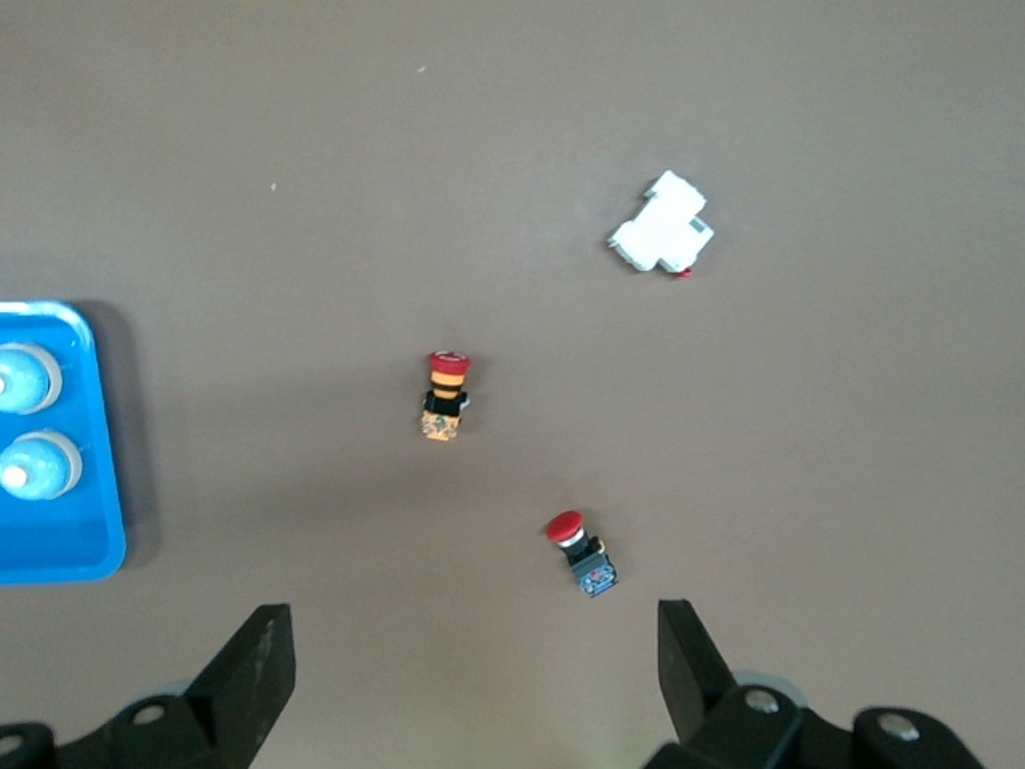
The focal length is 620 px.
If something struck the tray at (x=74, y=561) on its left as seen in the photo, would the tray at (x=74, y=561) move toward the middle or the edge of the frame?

the middle

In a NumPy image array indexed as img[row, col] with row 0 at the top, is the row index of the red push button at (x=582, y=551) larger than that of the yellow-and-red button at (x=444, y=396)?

yes

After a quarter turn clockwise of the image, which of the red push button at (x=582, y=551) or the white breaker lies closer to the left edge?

the red push button

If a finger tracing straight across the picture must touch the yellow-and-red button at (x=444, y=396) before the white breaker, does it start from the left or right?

left

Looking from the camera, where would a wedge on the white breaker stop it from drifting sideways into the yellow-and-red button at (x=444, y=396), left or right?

left

